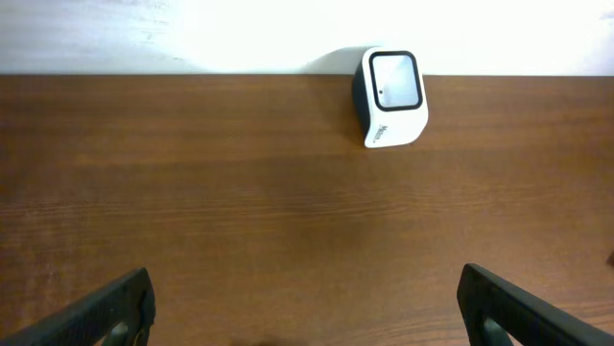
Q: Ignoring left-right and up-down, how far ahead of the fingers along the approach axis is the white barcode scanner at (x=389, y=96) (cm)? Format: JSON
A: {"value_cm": 37.4}
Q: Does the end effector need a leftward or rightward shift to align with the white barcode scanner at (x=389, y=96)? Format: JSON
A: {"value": "right"}
